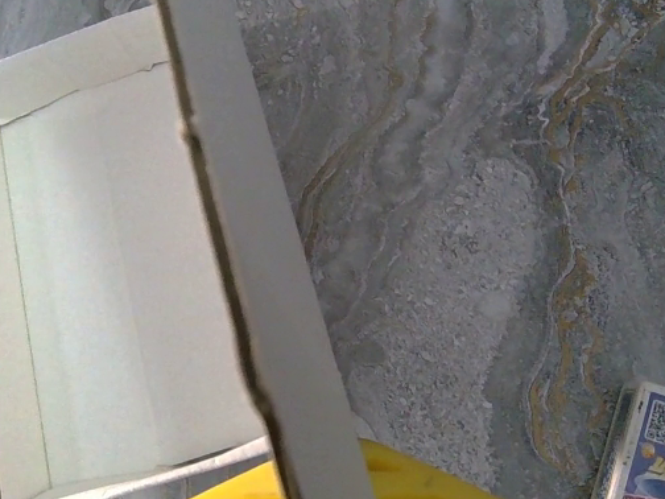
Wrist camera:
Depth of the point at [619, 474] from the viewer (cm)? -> 17.1
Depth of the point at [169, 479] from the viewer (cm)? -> 19.7
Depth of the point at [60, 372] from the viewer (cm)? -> 22.4
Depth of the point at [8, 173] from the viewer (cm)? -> 25.3
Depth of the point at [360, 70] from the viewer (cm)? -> 24.8
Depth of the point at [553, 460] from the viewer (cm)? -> 19.1
